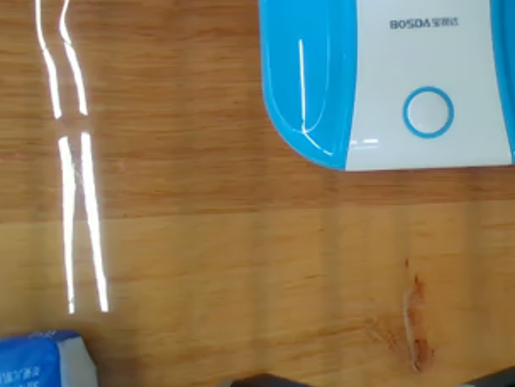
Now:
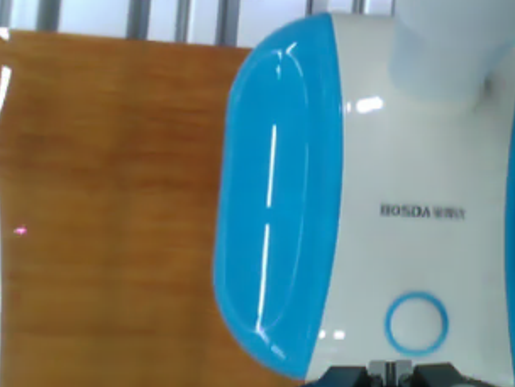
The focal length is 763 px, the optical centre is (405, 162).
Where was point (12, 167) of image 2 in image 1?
[91, 29]
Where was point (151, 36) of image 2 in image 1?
out of view
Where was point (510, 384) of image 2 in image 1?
[508, 158]
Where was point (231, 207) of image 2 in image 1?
[271, 38]
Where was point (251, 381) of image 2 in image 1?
[303, 181]
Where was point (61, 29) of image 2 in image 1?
out of view
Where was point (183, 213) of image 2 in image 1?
[233, 54]
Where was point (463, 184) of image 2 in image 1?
out of view
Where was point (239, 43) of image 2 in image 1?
out of view
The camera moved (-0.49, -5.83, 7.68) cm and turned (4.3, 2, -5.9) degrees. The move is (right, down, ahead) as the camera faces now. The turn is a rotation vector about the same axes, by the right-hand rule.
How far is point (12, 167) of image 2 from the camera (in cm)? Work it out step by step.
In image 1: (91, 29)
Lens distortion: small
Without the rotation = (91, 29) rotated by (-4.3, -2, 5.9) degrees = (76, 53)
Shift in y = 53 - 167 = -114 px
Pixels from centre = 53 - 162 = -109 px
Depth = (focal length × move down - pixels from centre × move ahead) / shift = (763 × (-5.83) - (-109) × 7.68) / (-114) = (-4448.29 - (-837.12)) / (-114) = -3611.17 / (-114) = 31.7 cm
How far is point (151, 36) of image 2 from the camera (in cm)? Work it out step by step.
In image 1: out of view, so can't triangulate
Depth ≈ 33.9 cm
